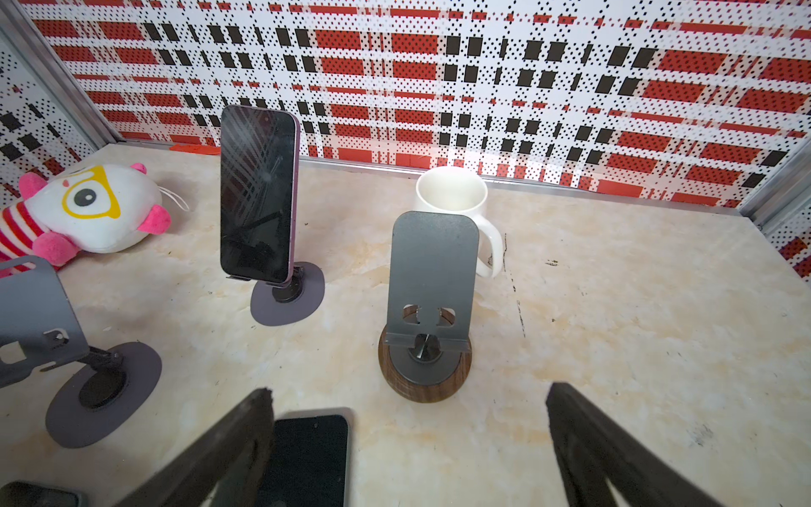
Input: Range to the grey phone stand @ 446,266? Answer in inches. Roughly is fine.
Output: 9 inches.
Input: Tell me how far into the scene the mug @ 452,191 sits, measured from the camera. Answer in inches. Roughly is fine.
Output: 14 inches.
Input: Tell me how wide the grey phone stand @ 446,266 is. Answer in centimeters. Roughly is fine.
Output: 7 centimeters.
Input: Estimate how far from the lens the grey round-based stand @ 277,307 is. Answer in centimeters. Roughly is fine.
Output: 32 centimeters.
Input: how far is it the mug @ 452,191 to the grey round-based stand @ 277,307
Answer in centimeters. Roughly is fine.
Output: 24 centimeters.
